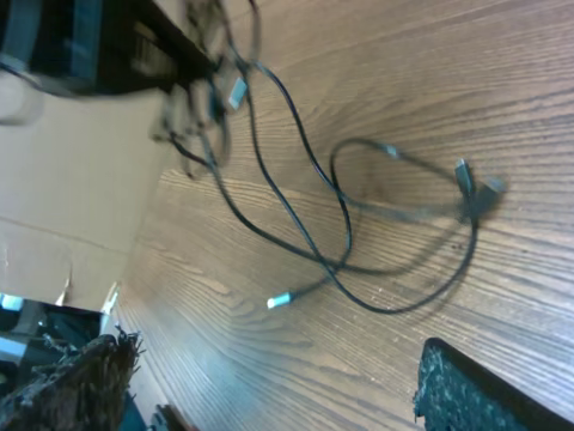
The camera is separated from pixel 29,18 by 18 centimeters.
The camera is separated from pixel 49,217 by 85 centimeters.
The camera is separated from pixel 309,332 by 43 centimeters.
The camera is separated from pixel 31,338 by 333 centimeters.
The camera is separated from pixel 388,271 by 38 centimeters.
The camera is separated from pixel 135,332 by 77 centimeters.
